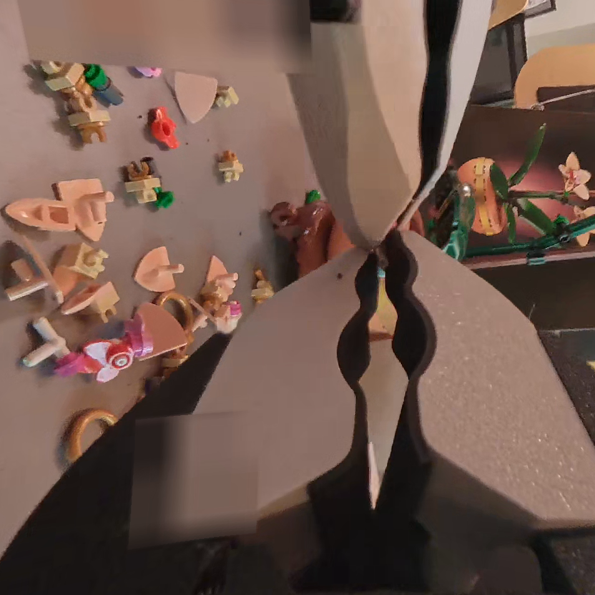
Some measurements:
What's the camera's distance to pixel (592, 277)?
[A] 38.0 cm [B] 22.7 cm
[A] 38.0 cm
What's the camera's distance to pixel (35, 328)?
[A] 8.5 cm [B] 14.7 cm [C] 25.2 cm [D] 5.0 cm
[B] 14.7 cm
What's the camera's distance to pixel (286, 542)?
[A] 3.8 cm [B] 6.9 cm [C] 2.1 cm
[B] 6.9 cm
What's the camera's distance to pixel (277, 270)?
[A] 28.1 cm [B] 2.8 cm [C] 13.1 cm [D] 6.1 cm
[A] 28.1 cm
